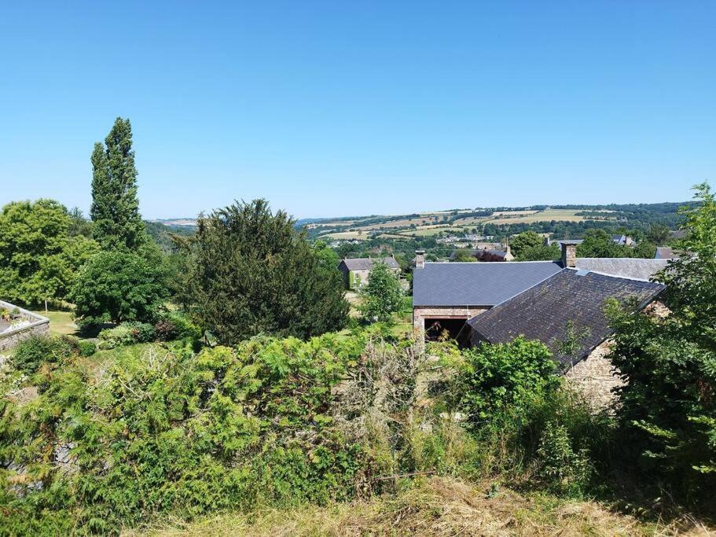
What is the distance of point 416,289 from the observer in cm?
2523

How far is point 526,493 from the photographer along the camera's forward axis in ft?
19.6

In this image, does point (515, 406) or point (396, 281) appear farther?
point (396, 281)

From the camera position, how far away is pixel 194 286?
71.4ft

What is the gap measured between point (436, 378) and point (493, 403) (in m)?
1.16

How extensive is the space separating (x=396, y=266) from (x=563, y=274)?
5573cm

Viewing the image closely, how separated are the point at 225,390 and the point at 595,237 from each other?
270ft

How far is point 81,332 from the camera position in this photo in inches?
1291

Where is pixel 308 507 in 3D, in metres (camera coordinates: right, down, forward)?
(-0.69, 3.34, 6.14)

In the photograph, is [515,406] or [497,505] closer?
[497,505]

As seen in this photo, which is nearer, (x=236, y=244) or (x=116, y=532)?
(x=116, y=532)

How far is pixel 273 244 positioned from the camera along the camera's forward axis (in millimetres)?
23109

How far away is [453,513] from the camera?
17.4 ft

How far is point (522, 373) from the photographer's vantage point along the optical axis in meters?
8.16

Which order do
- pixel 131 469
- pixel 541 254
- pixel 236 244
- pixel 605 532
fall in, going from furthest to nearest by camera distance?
1. pixel 541 254
2. pixel 236 244
3. pixel 131 469
4. pixel 605 532

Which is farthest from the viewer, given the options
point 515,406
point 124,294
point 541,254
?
point 541,254

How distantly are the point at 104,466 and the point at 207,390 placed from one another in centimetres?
161

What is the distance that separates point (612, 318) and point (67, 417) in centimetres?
782

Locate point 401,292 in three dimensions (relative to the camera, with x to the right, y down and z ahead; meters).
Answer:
(3.74, 2.11, 38.03)

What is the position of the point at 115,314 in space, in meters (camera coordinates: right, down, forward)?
(-16.80, 3.15, 30.39)

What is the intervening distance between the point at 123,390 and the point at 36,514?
68.0 inches

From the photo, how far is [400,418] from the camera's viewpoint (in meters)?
6.97

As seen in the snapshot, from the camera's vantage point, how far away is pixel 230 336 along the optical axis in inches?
815
